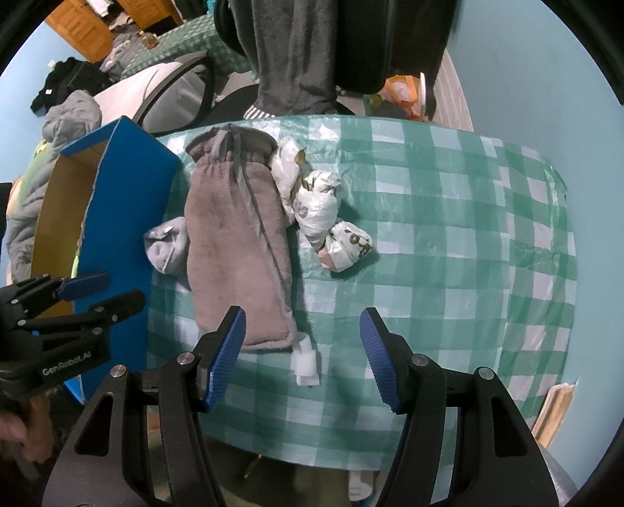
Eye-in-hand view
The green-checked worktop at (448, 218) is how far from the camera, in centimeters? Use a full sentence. Measured from the camera, the green-checked worktop at (448, 218) is 20.3 cm away.
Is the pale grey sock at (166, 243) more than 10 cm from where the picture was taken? Yes
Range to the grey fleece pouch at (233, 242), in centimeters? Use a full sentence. The depth of the grey fleece pouch at (233, 242) is 20.7 cm.
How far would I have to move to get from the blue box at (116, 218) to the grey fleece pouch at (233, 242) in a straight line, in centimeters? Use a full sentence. The distance from the blue box at (116, 218) to the grey fleece pouch at (233, 242) is 13.1 cm.
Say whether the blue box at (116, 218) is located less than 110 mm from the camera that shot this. No
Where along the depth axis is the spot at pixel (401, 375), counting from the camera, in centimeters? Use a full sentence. From where the picture was taken, the spot at pixel (401, 375) is about 7.0 cm away.
